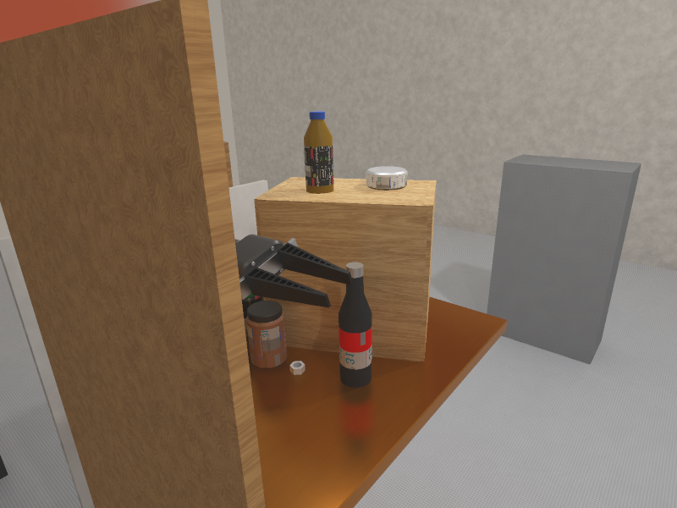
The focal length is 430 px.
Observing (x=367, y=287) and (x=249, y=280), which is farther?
(x=367, y=287)

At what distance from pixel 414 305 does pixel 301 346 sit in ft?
0.858

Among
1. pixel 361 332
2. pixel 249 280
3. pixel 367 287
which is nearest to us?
pixel 249 280

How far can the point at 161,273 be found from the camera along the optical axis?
0.379 metres

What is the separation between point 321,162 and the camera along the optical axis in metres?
0.836

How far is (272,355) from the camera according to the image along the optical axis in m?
0.842

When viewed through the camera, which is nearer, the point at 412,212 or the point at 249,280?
the point at 249,280

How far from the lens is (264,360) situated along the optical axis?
843 mm

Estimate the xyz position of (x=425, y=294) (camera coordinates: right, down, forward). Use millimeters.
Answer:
(163, 76, 815)

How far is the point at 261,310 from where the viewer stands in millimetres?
834

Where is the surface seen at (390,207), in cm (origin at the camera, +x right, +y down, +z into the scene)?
(9.2, -8.3, 76.8)

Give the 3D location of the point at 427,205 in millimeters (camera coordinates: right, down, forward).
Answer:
(156, -85, 755)

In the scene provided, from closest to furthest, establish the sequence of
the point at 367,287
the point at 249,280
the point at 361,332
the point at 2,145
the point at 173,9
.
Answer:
the point at 173,9, the point at 249,280, the point at 2,145, the point at 361,332, the point at 367,287

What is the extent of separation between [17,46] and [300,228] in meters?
0.487

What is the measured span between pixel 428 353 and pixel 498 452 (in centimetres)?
103.2

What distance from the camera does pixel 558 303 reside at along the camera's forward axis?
216.4 cm

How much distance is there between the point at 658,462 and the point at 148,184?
200.1 cm

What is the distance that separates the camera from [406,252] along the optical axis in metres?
0.791

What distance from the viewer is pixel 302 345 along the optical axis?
3.010 feet

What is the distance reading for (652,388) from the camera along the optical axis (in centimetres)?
198.0

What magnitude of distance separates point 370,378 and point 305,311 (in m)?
0.187

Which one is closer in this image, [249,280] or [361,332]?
[249,280]

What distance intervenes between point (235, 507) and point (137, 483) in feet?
0.948
